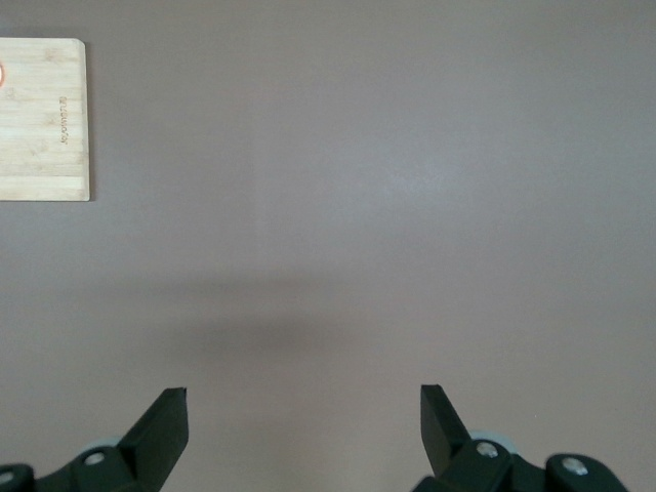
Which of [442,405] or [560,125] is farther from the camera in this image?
[560,125]

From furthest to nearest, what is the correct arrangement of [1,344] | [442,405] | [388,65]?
[1,344] > [388,65] > [442,405]

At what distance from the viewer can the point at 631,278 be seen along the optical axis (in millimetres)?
607

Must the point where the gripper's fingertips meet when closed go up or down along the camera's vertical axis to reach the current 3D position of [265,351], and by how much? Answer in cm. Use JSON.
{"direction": "down", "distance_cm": 10.4}

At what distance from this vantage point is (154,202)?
61.4 cm

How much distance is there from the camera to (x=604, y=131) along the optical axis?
1.941 ft

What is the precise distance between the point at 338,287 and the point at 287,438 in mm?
260

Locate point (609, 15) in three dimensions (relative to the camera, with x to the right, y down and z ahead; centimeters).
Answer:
(41.0, -34.1, 58.0)

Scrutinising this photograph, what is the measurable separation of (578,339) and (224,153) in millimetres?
621

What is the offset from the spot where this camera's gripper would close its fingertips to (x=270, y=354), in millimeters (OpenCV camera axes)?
(-85, 109, 463)

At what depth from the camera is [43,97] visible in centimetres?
59.2

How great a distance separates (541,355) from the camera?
61.8cm

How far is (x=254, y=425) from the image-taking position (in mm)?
636

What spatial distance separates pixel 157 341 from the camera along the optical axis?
2.067 ft

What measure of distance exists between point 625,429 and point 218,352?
657 millimetres

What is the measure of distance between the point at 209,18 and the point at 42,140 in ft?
1.03

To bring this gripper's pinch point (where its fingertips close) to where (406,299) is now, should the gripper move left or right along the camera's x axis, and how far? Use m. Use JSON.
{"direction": "right", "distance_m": 0.128}

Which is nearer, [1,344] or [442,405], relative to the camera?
[442,405]

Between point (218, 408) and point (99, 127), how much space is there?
0.48 m

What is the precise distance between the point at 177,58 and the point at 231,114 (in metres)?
0.12

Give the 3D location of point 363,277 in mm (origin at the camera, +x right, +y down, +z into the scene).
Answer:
(51, 46, 615)

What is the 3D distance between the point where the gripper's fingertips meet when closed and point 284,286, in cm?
45.9

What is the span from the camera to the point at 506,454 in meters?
0.10

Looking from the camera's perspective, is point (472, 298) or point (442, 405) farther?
point (472, 298)

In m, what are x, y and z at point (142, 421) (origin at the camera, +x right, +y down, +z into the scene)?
(-0.060, 0.056, 0.126)

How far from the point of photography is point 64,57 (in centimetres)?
58.8

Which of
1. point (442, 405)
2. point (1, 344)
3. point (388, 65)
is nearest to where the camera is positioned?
point (442, 405)
